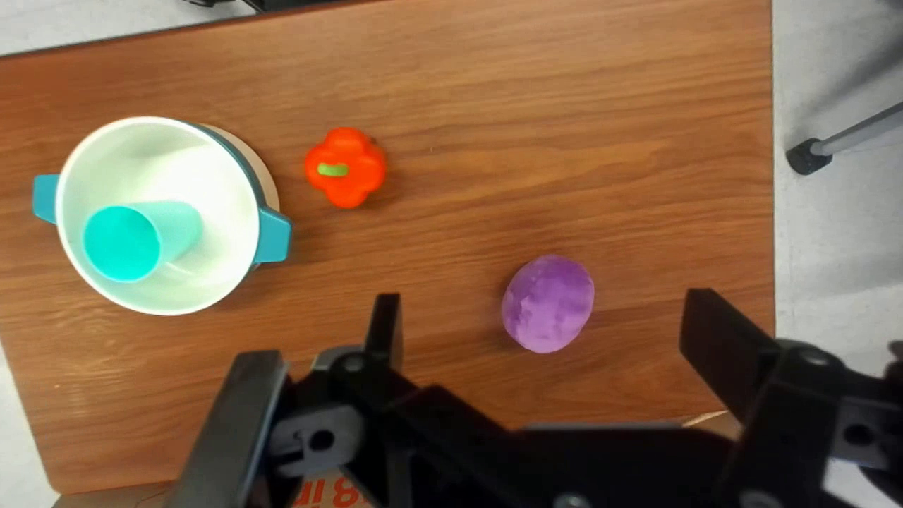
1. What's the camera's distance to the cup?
The depth is 31.7 cm.
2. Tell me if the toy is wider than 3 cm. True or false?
true
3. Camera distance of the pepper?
The pepper sits about 31.5 cm away.
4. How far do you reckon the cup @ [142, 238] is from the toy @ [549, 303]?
The distance is about 26.0 cm.
